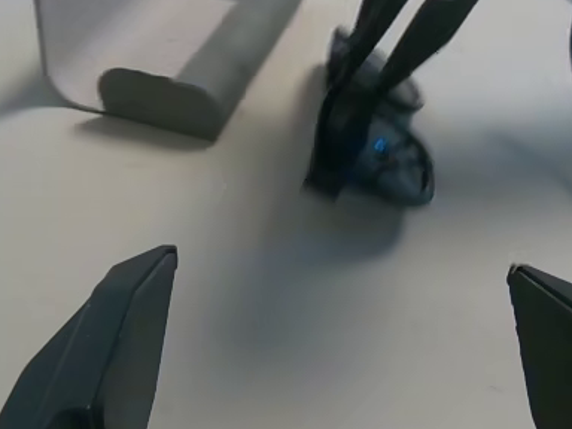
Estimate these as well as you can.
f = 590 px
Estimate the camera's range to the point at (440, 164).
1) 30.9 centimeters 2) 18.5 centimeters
1)
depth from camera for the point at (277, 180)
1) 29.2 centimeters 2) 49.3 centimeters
1)
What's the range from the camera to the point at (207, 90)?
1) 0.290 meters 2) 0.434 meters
1)
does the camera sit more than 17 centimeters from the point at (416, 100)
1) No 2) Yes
2)
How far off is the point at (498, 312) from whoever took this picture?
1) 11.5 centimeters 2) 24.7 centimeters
2)
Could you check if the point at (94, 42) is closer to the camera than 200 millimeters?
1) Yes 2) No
2)
